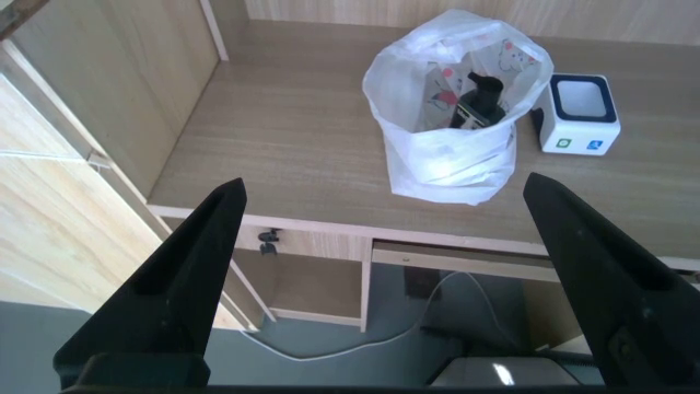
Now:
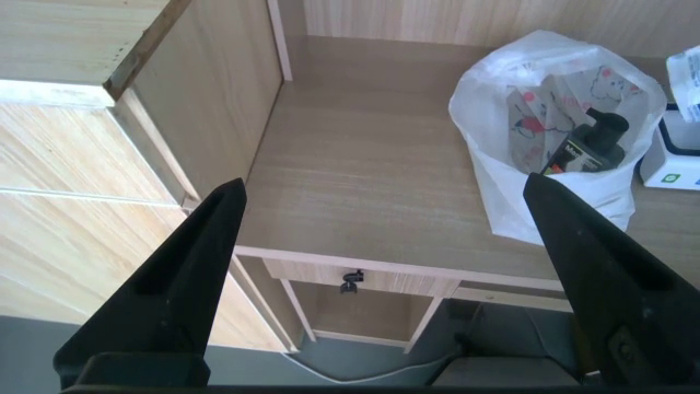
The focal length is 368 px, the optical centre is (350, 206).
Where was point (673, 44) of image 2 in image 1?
[587, 27]
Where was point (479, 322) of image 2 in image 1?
[435, 301]
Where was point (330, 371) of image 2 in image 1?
[290, 349]
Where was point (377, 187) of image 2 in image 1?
[294, 154]
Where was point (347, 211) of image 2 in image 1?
[262, 175]
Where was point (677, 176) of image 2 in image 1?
[569, 141]
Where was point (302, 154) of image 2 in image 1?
[228, 126]
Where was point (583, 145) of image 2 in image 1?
[470, 107]
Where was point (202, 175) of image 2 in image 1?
[110, 134]
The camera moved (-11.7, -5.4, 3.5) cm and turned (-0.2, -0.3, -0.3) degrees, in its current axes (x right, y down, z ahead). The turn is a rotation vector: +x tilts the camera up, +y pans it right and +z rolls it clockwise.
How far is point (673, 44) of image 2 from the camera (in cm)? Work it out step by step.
Same point in image 1: (587, 27)
Lens distortion: small
With the camera's turn undone = (587, 27) rotated by (0.2, 0.3, 0.3) degrees = (591, 26)
Shift in x = 591 - 673 = -82 px
Pixels from centre = 591 - 350 = 241 px
Depth = (focal length · move right - pixels from centre · move ahead) / shift = (368 · (-11.7) - 241 · 3.5) / (-82) = (-4305.6 - 843.5) / (-82) = -5149.1 / (-82) = 62.8 cm
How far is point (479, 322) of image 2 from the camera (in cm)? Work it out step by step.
Same point in image 1: (435, 301)
Lens distortion: small
With the camera's turn undone = (435, 301) rotated by (0.2, 0.3, 0.3) degrees = (436, 300)
Shift in x = 436 - 479 = -43 px
Pixels from centre = 436 - 350 = 86 px
Depth = (focal length · move right - pixels from centre · move ahead) / shift = (368 · (-11.7) - 86 · 3.5) / (-43) = (-4305.6 - 301) / (-43) = -4606.6 / (-43) = 107.1 cm
